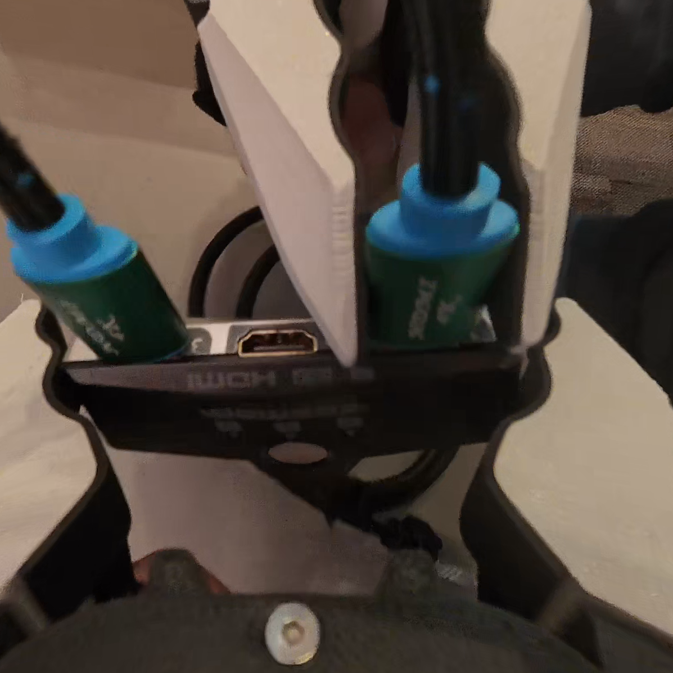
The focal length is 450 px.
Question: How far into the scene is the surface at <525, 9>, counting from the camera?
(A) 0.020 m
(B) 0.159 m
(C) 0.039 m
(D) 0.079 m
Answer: D

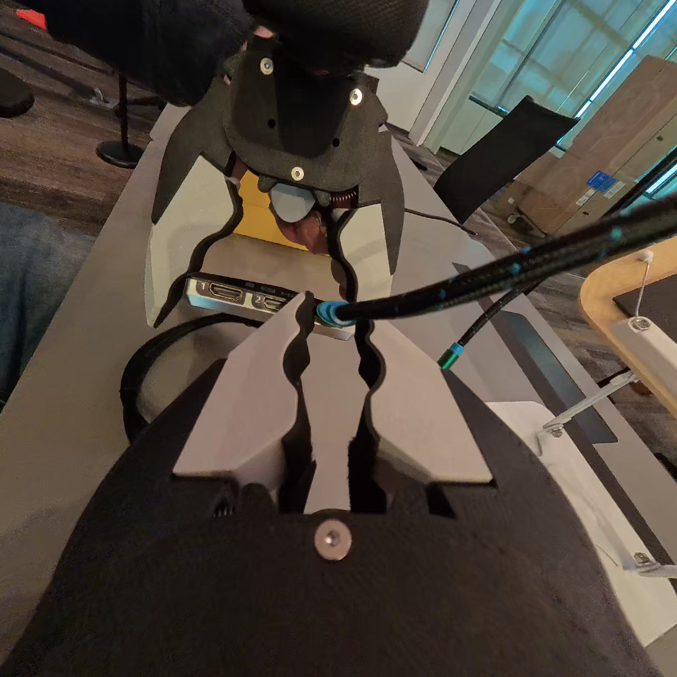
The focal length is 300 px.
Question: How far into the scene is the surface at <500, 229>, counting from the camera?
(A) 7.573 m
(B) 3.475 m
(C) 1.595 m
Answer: B

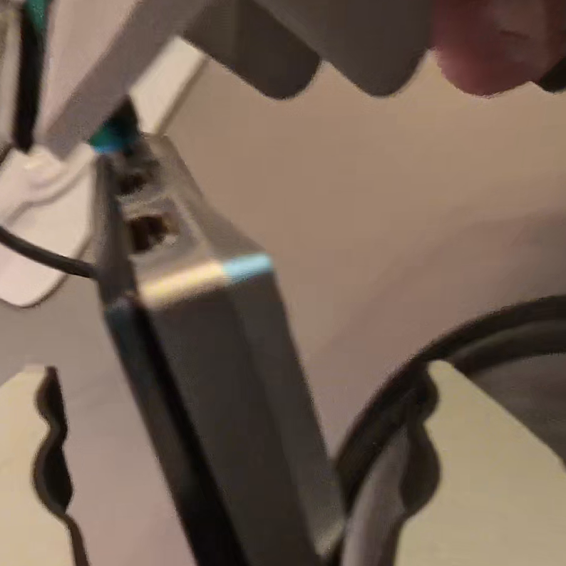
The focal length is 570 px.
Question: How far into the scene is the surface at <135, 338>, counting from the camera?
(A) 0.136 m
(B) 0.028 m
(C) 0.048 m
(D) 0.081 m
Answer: C

